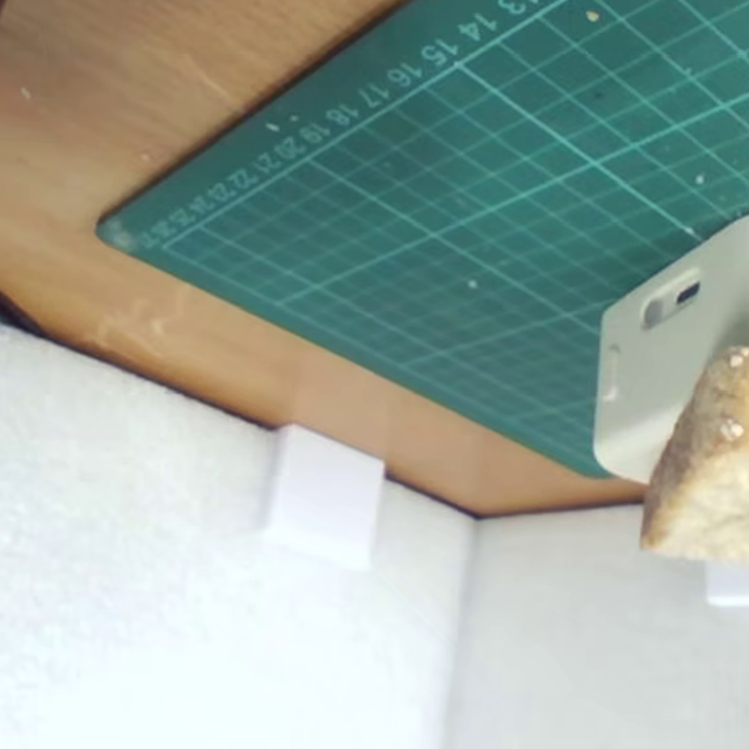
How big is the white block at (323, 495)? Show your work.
Actual size ≈ 6.9 cm
Opposite edges: (313, 555), (333, 441)
Apparent size = √((333 - 313)² + (555 - 441)²) = 116 px
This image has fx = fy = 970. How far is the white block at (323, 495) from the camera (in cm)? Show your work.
Depth = focal length × actual size / apparent size = 970 × 6.9 / 116 = 57.7 cm
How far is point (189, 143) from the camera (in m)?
0.35
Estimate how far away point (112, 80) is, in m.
0.33
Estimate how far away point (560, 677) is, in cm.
58.2
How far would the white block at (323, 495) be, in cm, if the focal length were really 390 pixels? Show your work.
Depth = focal length × actual size / apparent size = 390 × 6.9 / 116 = 23.2 cm
